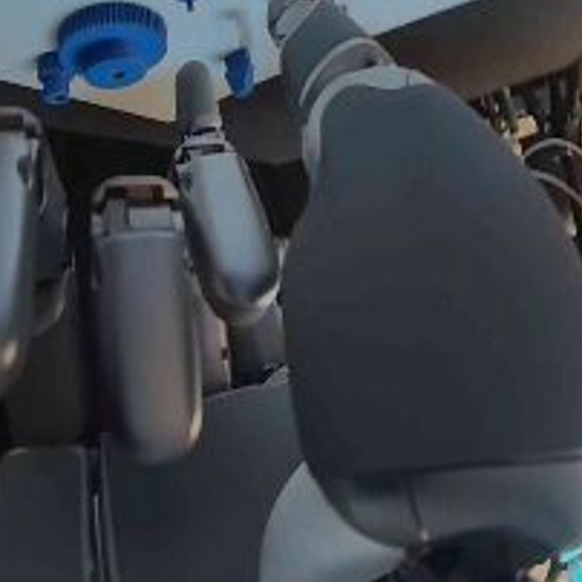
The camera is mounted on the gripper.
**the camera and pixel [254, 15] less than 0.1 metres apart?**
nope

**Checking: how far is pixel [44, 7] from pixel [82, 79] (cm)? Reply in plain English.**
From pixel [44, 7] to pixel [82, 79] it is 8.7 centimetres.

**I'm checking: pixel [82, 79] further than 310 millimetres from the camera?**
nope

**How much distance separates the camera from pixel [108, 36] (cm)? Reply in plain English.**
The z-distance from the camera to pixel [108, 36] is 16.0 centimetres.

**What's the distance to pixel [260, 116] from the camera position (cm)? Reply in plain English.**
The depth of pixel [260, 116] is 39.9 centimetres.

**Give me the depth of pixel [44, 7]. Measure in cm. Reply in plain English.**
In this image, the depth of pixel [44, 7] is roughly 13.8 centimetres.

